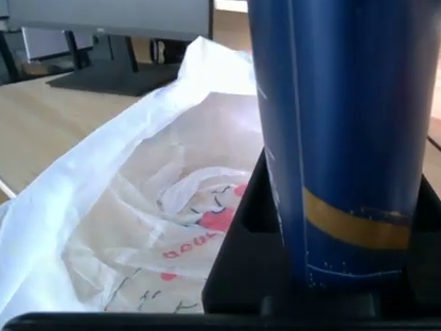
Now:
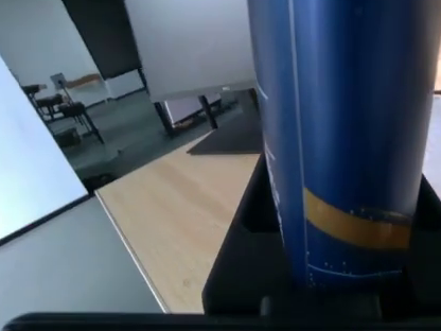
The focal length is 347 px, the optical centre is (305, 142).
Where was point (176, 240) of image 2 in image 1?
[29, 149]
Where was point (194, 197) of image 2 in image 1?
[53, 120]
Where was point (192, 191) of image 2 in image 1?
[51, 115]
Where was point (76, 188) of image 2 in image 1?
out of view
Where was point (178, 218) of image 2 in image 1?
[33, 133]
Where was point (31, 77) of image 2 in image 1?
out of view
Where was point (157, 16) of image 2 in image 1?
out of view
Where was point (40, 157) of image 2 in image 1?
out of view
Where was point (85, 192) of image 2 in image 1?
out of view
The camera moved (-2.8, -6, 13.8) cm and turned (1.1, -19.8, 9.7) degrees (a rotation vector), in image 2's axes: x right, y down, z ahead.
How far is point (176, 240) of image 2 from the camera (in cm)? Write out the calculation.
Same point in image 1: (29, 149)
Lens distortion: small
Corrected for the turn = (29, 149) rotated by (-1.1, 19.8, -9.7) degrees = (191, 183)
Shift in y = 183 − 240 = -57 px
Pixels from centre = 183 − 142 = 41 px
Depth = (focal length × move down − pixels from centre × move ahead) / shift = (347 × (-6) − 41 × 13.8) / (-57) = (-2082 − 565.8) / (-57) = -2647.8 / (-57) = 46.5 cm
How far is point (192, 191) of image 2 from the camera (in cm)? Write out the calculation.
Same point in image 1: (51, 115)
Lens distortion: small
Corrected for the turn = (51, 115) rotated by (-1.1, 19.8, -9.7) degrees = (202, 153)
Shift in y = 153 − 191 = -38 px
Pixels from centre = 153 − 142 = 11 px
Depth = (focal length × move down − pixels from centre × move ahead) / shift = (347 × (-6) − 11 × 13.8) / (-38) = (-2082 − 151.8) / (-38) = -2233.8 / (-38) = 58.8 cm
